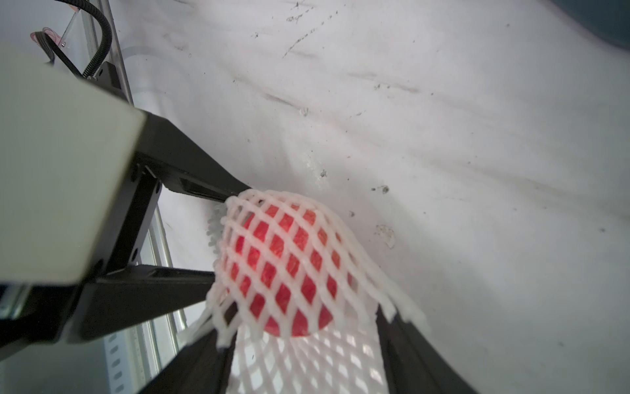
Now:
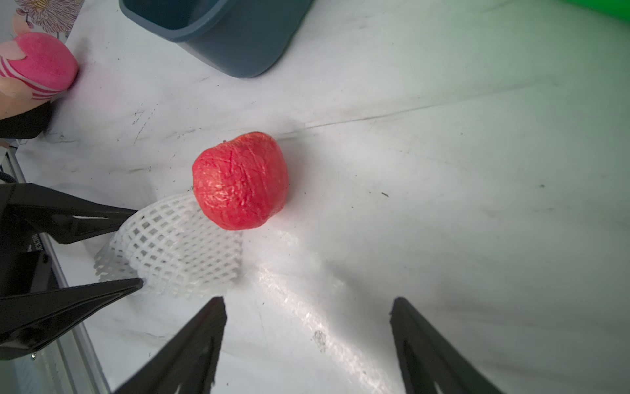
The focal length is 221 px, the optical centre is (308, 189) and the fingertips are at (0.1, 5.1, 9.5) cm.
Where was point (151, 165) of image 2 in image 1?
[308, 106]
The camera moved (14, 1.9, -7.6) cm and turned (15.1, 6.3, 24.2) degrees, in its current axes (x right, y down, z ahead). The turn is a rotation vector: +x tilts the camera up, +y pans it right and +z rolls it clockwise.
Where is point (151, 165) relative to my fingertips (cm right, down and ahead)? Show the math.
Same point in image 1: (308, 106)
Lens distortion: small
Corrected for the turn = (308, 106) rotated by (-15.1, -6.3, -24.2) degrees = (264, 177)
Parallax in x = 264 − 151 = 113 px
Pixels from centre = 264 − 308 = -44 px
Depth = (focal length × move right − pixels from centre × move ahead) / parallax = (221 × 14 − (-44) × (-7.6)) / 113 = (3094 − 334.4) / 113 = 2759.6 / 113 = 24.4 cm
Right of the camera ≈ -17.4 cm
Down from the camera ≈ -2.5 cm
From the fingertips = (right, down, depth) − fingertips = (-17.4, -2.5, 24.4) − (0.1, 5.1, 9.5) = (-17.5, -7.6, 14.9) cm
Would the fingertips close on that exact spot? no
